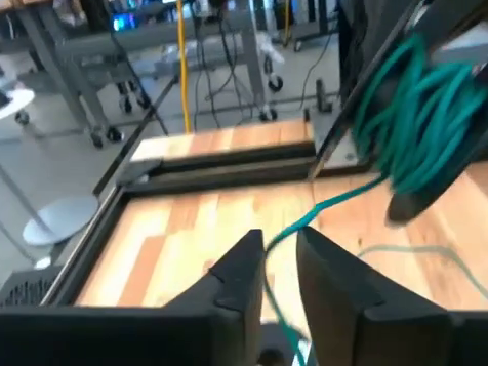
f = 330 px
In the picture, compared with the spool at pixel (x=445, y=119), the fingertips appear lower.
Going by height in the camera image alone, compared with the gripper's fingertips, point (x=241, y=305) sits lower.
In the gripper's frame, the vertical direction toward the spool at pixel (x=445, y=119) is up.
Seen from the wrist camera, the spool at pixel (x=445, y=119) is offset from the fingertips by 54 millimetres right.
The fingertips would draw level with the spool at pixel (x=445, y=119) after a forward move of 15 millimetres.
